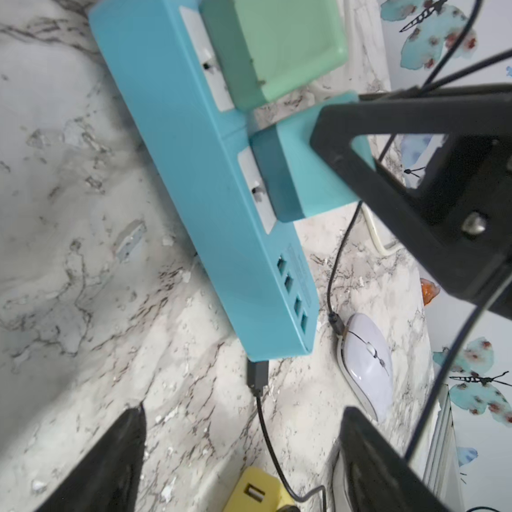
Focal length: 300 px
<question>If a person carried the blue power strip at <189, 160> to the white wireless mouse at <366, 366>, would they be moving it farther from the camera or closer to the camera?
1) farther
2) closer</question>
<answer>1</answer>
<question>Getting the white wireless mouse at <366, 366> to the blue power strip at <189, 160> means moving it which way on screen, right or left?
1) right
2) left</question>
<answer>2</answer>
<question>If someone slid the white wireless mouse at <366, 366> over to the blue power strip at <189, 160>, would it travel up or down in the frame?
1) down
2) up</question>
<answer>2</answer>
